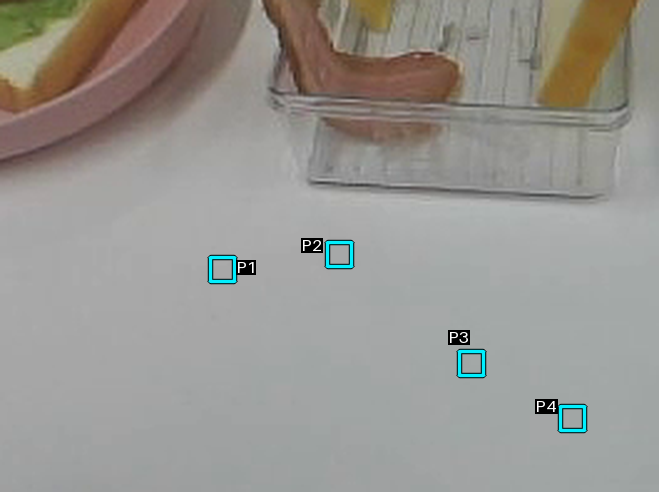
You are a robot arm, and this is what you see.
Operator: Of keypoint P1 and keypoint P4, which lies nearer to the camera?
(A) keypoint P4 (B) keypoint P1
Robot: (A)
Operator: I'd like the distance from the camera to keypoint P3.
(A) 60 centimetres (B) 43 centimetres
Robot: (B)
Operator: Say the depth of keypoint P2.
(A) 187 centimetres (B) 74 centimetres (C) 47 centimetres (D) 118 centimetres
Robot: (C)
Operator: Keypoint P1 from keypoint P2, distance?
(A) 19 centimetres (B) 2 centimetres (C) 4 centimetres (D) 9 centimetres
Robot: (C)
